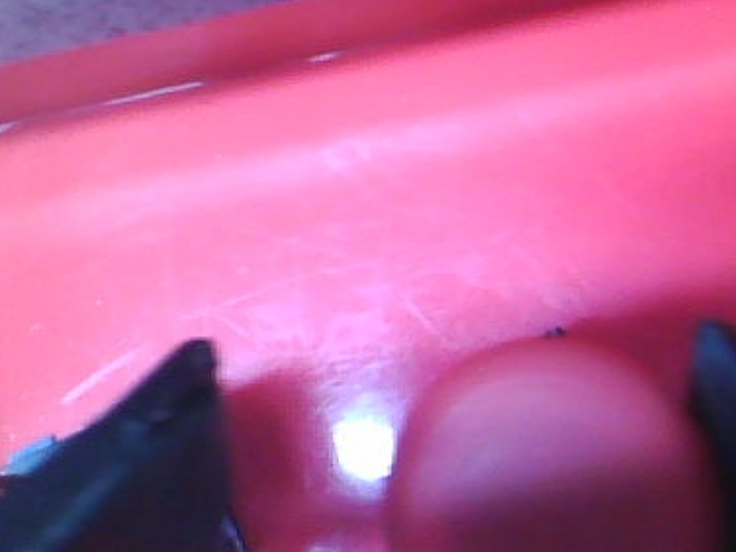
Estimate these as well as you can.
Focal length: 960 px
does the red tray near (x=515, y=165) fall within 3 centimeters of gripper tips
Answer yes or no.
no
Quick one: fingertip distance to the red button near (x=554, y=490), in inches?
Around 0.7 inches to the red button near (x=554, y=490).
